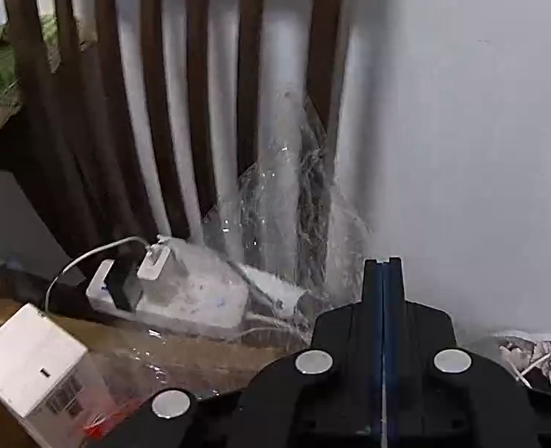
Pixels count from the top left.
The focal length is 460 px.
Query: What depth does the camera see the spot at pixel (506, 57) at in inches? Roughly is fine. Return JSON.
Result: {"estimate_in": 18}
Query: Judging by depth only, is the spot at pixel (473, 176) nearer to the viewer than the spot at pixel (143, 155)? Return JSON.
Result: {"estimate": false}
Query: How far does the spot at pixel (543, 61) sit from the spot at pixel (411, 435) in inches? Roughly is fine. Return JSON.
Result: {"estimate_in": 21}
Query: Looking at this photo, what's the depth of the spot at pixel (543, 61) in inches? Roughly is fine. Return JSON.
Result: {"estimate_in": 18}
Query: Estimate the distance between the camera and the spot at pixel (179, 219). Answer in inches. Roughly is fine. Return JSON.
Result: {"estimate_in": 22}
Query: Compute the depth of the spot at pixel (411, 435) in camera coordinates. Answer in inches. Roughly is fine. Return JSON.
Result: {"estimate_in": 3}
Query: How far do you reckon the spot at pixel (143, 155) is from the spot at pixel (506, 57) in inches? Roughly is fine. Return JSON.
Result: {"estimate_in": 18}
